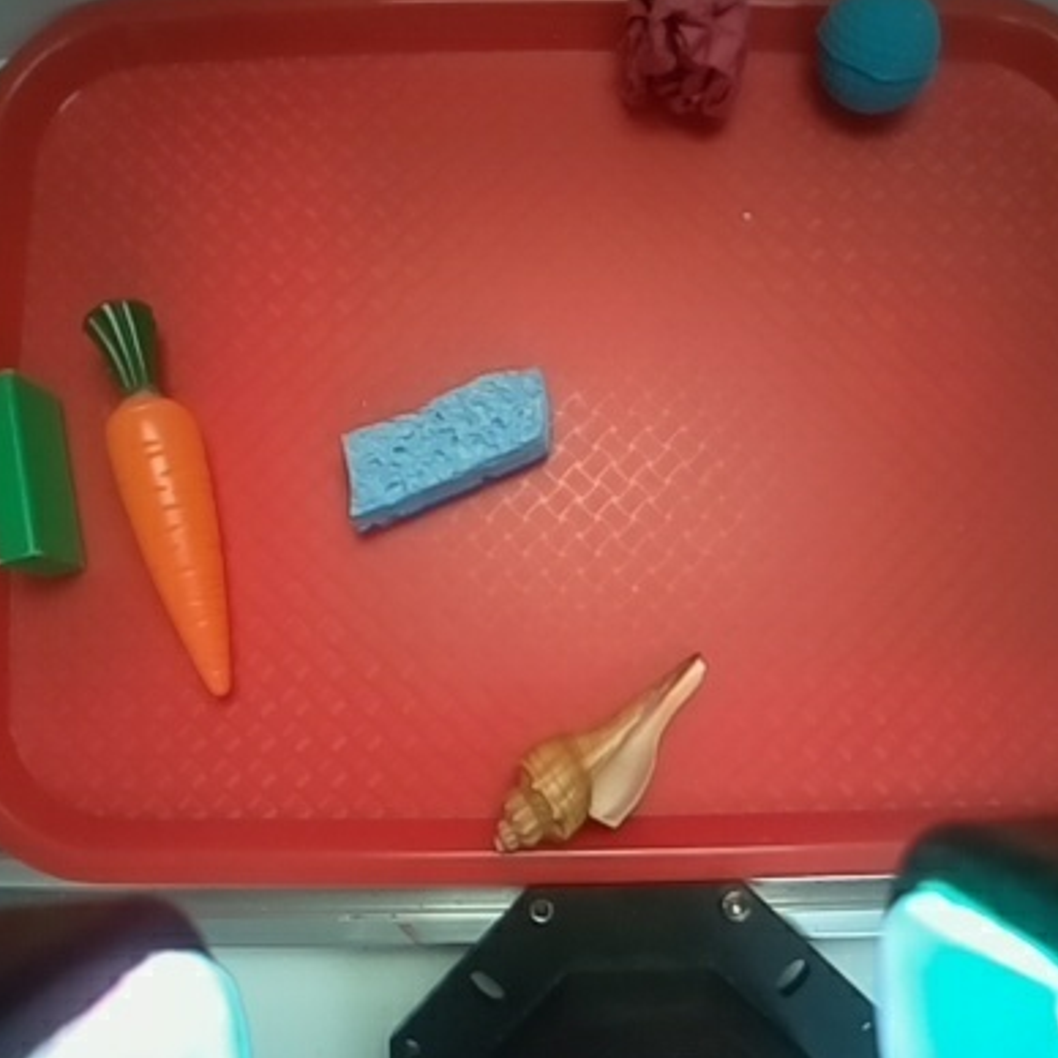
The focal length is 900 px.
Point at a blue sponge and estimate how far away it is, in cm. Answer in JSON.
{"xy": [443, 445], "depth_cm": 28.4}
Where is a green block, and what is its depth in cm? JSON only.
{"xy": [28, 473], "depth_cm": 27.5}
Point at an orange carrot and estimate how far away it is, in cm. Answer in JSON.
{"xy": [175, 533], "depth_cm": 27.5}
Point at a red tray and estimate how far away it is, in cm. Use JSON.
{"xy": [914, 462], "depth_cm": 30.1}
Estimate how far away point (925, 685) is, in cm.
29.5
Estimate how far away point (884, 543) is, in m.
0.299
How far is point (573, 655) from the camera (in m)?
0.294
